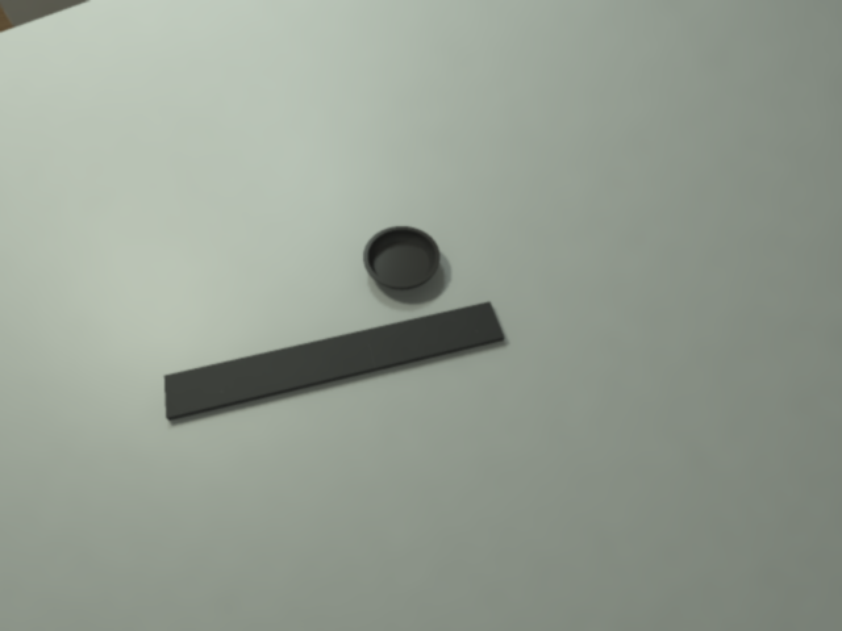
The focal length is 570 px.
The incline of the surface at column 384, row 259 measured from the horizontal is 0°.
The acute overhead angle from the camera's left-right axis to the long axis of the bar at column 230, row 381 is 16°.
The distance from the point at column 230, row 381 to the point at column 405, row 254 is 139 mm.
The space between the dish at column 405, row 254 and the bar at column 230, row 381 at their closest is 21 mm.
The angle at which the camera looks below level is 58°.
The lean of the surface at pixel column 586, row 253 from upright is 90°.
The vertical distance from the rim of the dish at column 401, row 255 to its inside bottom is 8 mm.
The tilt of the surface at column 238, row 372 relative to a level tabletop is 0°.
